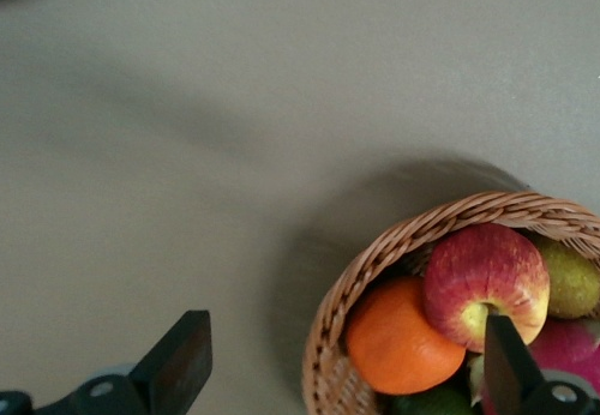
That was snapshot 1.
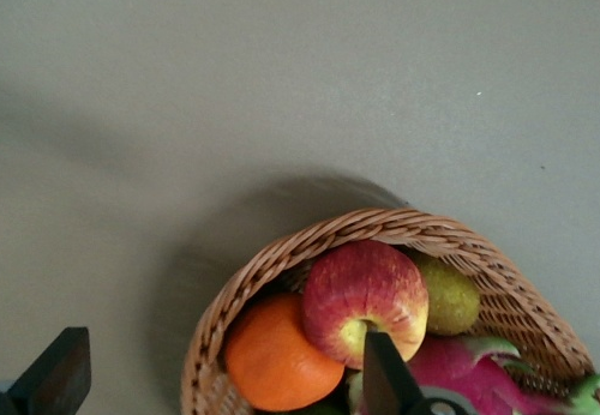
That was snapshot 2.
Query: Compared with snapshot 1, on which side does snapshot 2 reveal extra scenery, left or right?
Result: right
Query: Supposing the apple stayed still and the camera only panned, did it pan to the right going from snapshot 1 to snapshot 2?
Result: yes
